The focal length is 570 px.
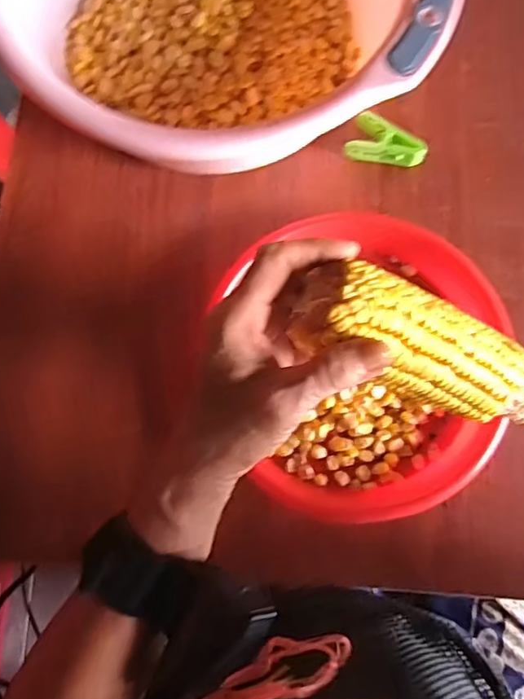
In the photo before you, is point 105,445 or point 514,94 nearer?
point 105,445

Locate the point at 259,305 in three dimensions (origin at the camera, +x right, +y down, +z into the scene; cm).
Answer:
(-0.2, -2.1, 27.1)

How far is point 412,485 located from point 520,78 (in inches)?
13.19

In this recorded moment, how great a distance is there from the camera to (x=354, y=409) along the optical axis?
39.1 cm

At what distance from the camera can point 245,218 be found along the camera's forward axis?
17.13 inches

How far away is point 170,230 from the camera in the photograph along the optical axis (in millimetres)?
432

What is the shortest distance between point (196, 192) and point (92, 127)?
0.112 meters

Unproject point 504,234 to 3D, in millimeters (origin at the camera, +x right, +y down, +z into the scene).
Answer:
(181, -87, 439)

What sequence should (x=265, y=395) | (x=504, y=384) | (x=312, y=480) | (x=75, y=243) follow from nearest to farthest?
(x=265, y=395)
(x=504, y=384)
(x=312, y=480)
(x=75, y=243)

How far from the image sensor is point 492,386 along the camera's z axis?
0.290m

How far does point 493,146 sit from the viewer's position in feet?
1.493

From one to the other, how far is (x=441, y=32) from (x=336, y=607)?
38.5 centimetres

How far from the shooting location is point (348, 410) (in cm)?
39.1

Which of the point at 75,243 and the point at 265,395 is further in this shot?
the point at 75,243

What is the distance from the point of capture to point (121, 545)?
0.287 meters

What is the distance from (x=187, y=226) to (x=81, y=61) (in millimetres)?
159

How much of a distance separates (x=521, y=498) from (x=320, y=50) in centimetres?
36.3

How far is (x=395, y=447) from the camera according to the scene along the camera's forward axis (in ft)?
1.284

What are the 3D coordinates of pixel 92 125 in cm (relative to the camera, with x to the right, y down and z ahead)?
(-10.3, -13.4, 33.8)

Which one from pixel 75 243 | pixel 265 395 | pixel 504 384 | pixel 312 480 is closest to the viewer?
pixel 265 395

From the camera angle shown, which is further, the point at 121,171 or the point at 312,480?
the point at 121,171

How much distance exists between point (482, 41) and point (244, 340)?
370 millimetres

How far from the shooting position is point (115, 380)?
15.89 inches
